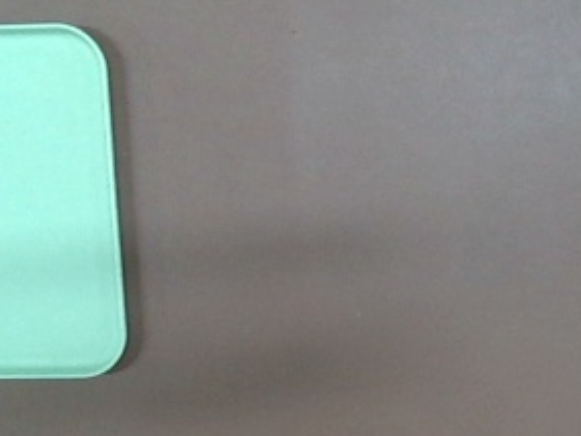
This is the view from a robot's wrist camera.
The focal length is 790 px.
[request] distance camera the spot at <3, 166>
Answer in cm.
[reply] ~63 cm.
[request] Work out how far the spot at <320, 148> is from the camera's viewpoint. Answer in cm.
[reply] ~60 cm.
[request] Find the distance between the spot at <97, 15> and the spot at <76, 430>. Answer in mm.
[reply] ~323 mm.
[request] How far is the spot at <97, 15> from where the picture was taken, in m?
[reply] ~0.61 m.
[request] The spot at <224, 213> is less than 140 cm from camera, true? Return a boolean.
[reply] True
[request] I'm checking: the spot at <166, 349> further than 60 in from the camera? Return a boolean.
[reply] False
